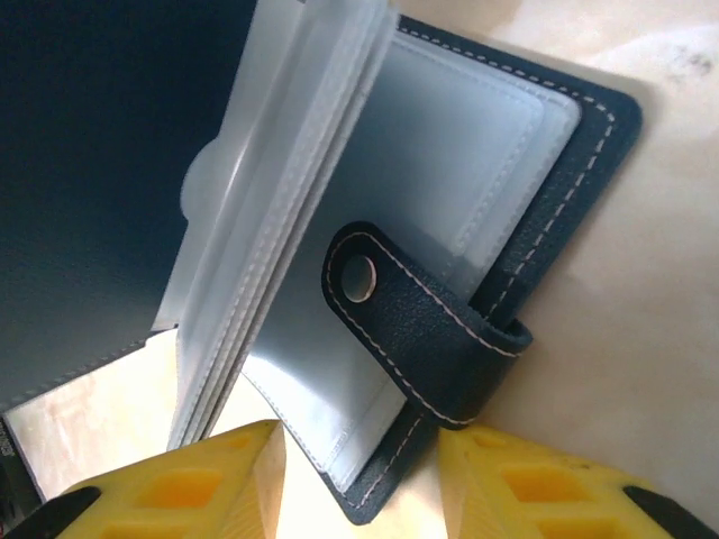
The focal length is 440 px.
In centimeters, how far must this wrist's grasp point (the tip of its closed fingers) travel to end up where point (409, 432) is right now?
1.0

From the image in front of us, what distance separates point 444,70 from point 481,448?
0.244 feet

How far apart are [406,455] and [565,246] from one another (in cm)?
5.5

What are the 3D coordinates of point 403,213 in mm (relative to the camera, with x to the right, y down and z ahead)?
(10, -13, 97)

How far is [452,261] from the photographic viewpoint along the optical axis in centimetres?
9.0

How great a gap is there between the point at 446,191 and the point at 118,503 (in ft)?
0.25

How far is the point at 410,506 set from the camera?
0.10m

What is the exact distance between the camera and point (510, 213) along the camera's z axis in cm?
8.3

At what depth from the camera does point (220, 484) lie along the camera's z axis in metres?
0.07

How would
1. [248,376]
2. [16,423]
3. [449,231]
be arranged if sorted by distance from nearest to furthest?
[449,231] → [248,376] → [16,423]

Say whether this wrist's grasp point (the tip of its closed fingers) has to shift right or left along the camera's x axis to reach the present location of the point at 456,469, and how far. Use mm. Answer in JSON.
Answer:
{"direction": "right", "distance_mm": 17}

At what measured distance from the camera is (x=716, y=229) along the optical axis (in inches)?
2.58

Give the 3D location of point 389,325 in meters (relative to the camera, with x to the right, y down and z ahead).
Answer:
(0.006, 0.010, 0.088)

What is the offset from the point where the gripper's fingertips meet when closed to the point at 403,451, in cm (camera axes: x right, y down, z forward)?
(0.9, 0.3, 0.3)

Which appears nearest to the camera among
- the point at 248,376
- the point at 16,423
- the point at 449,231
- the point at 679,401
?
the point at 679,401

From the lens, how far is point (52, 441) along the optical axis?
0.26 metres

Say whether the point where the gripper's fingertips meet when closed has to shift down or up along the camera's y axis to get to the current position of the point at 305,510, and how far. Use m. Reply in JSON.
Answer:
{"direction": "down", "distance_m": 0.031}

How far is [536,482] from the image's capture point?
0.07 metres

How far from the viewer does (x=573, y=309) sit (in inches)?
3.08

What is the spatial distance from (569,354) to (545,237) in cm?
2.1

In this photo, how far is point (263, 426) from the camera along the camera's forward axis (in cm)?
8.5

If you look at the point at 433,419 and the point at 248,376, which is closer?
the point at 433,419

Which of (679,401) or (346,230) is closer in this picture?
(679,401)

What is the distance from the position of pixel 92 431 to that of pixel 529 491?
22.5 centimetres

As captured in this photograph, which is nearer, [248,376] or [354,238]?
[354,238]

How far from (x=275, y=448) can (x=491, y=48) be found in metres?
0.09

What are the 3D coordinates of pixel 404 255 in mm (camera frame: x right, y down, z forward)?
(9, -4, 86)
